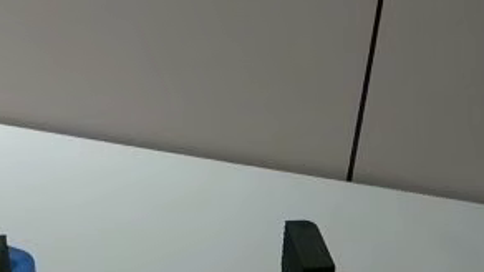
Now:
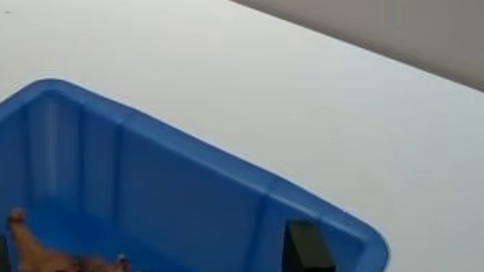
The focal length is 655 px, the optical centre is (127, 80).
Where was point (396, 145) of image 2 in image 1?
[92, 203]
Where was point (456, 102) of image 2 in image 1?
[138, 162]
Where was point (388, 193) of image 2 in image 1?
[84, 239]
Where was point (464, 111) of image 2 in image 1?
[144, 168]
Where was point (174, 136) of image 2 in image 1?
out of view
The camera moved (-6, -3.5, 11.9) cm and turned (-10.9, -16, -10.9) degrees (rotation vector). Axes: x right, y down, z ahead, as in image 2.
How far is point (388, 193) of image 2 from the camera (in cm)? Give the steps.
In image 1: (84, 239)
Lens distortion: small
Corrected for the turn = (84, 239) rotated by (10.9, 16, 10.9) degrees = (250, 119)
Parallax in x = 250 - 388 = -138 px
Pixels from centre = 250 - 127 = 123 px
Depth = (focal length × move right - pixels from centre × move ahead) / parallax = (655 × (-6) - 123 × 11.9) / (-138) = (-3930 - 1463.7) / (-138) = -5393.7 / (-138) = 39.1 cm
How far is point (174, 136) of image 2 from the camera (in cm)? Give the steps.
In image 1: out of view, so can't triangulate
Depth by eye ≈ 29.3 cm
